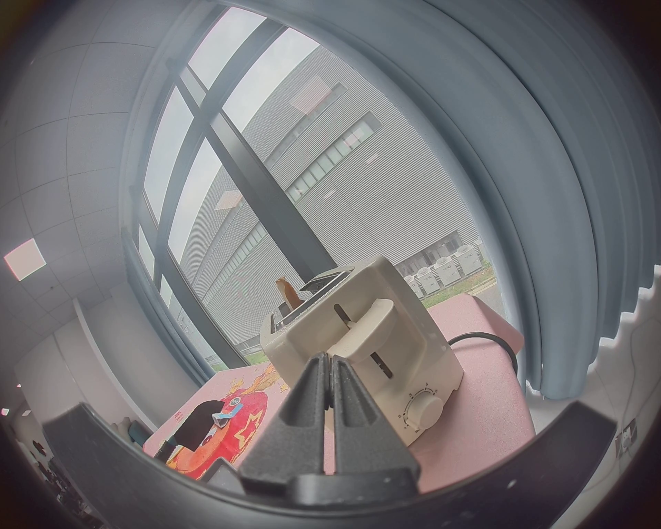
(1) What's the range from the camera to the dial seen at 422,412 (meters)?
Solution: Its depth is about 0.102 m.
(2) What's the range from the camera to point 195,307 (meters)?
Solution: Its depth is about 1.417 m.
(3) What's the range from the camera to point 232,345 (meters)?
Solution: Its depth is about 1.479 m.
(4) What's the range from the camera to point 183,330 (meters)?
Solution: Its depth is about 1.709 m.
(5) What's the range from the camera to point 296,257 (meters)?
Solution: Its depth is about 0.658 m.
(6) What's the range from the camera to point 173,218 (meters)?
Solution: Its depth is about 1.101 m.
